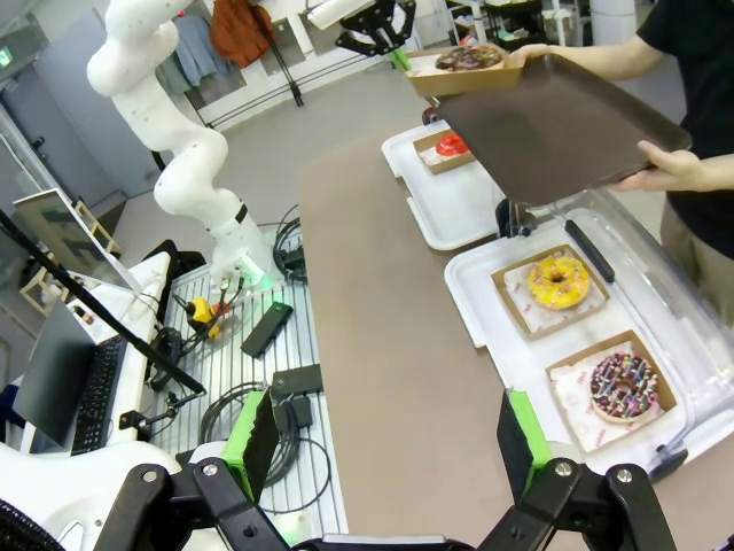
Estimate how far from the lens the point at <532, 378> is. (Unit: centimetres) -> About 52.2 cm
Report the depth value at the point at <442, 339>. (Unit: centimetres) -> About 62.8 cm
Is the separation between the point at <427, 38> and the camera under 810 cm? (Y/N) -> Y
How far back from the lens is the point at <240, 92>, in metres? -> About 4.064 m
